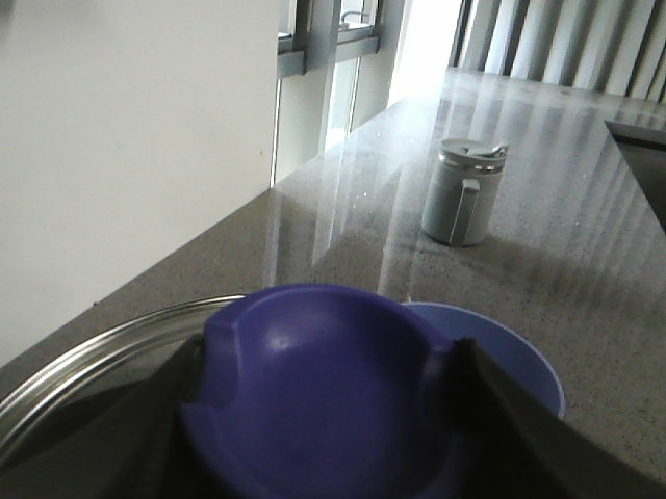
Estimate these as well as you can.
> which one is more distant point (169,22) or point (625,76)
point (625,76)
> Of point (203,73) and point (391,477), which lies nearer to the camera?
point (391,477)
> How far apart are point (203,73) and point (269,110) in real space, point to point (centimeters)?
16.8 centimeters
> Between point (625,76) and point (391,477), what's the distance (centimeters)?
240.8 centimeters
> please estimate depth for point (126,450)
[centimeters]
8.1 centimeters
> What's the distance to point (232,435) from the camera position (centimeters)?
9.7 centimeters
> Tell me the distance between the camera and point (269,110). [centimeters]
68.4 centimeters
